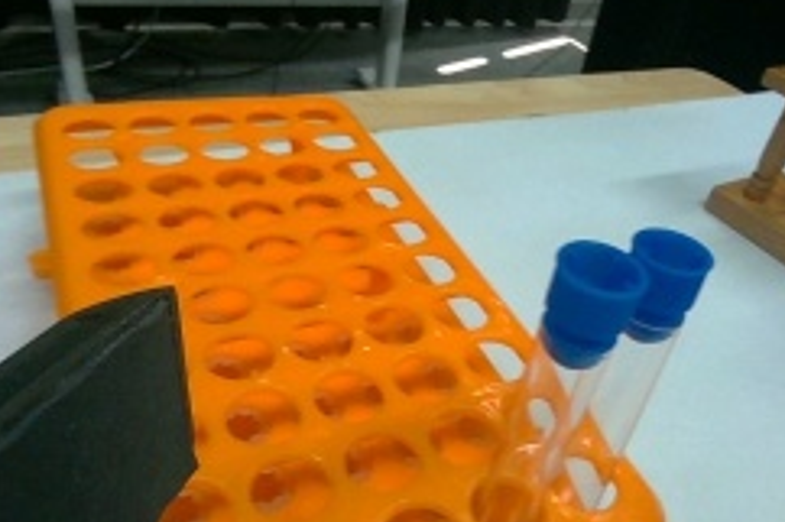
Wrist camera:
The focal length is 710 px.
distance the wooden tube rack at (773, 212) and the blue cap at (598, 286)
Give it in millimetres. 304
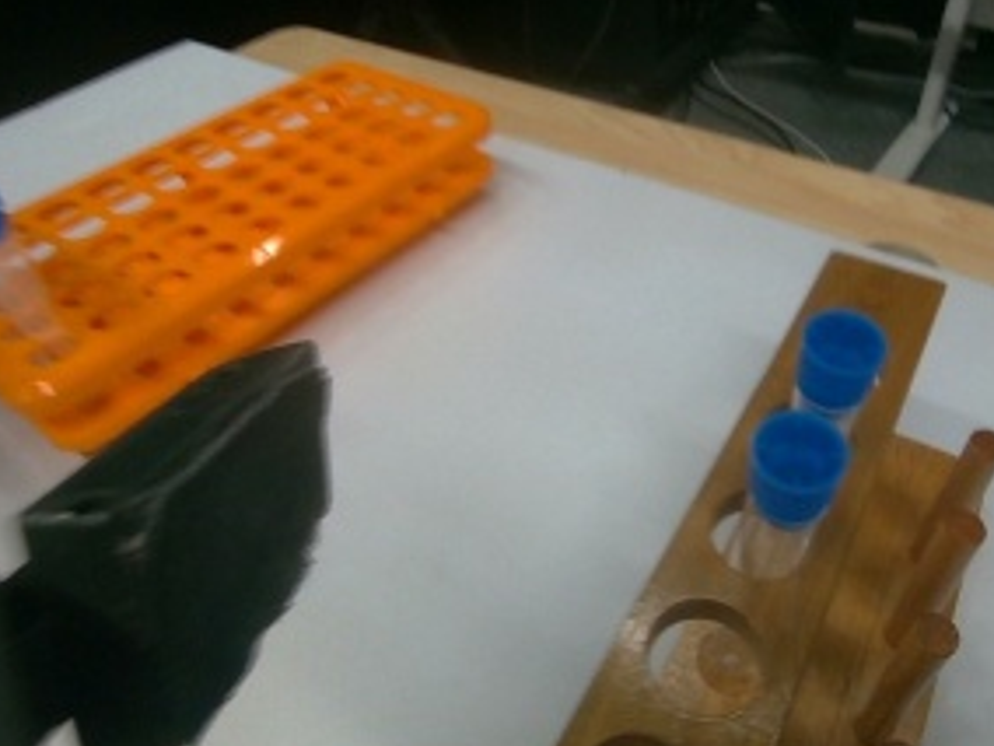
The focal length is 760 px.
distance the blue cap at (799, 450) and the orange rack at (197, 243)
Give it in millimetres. 280
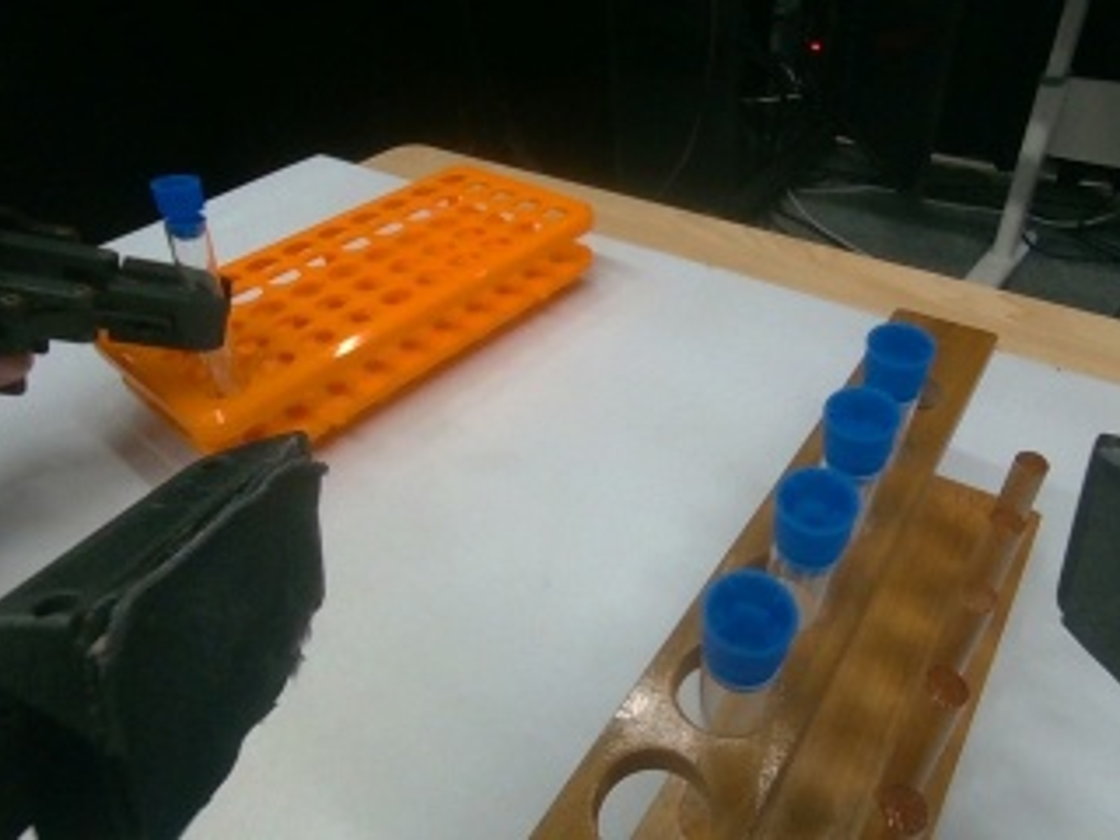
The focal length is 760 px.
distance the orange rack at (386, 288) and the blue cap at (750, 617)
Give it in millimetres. 299
